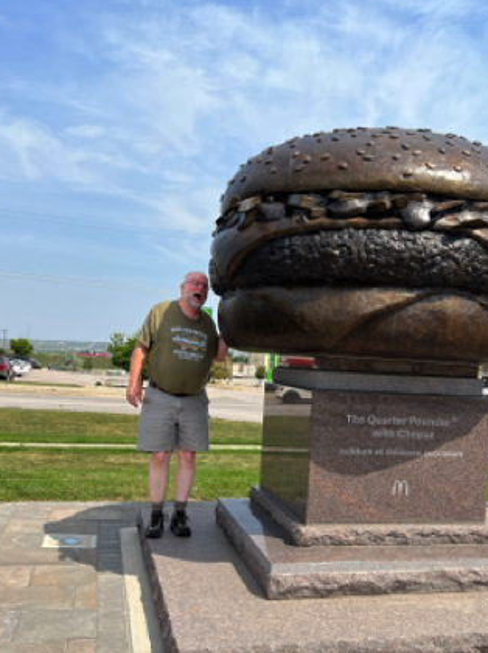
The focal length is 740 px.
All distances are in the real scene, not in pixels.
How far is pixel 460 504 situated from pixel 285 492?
1156 millimetres

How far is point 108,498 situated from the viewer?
750 cm

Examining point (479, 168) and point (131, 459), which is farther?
point (131, 459)

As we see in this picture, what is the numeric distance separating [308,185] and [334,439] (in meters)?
1.54

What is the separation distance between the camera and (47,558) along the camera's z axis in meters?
5.18

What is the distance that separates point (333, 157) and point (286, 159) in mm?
296

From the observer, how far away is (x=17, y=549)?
17.7 feet

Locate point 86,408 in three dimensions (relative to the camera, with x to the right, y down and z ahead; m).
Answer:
(-4.83, 2.51, 22.82)

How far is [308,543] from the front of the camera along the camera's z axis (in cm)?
434

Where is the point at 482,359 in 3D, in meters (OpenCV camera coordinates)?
(1.48, 0.21, 4.51)

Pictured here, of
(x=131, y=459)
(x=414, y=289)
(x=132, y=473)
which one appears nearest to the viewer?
(x=414, y=289)

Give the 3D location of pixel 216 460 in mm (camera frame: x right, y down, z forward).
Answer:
(-429, 2127, 11601)

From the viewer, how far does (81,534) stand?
19.5 ft

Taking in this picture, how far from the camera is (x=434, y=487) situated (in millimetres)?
4606

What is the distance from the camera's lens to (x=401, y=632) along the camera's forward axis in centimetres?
348

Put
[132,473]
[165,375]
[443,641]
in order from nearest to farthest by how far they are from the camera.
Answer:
[443,641] → [165,375] → [132,473]

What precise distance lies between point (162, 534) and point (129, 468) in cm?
496

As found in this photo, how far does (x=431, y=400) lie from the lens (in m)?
4.62

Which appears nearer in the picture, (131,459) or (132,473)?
(132,473)

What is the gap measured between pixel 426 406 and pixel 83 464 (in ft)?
22.7

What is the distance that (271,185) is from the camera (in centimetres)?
434

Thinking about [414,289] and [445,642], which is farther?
[414,289]

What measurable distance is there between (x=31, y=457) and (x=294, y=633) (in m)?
8.11
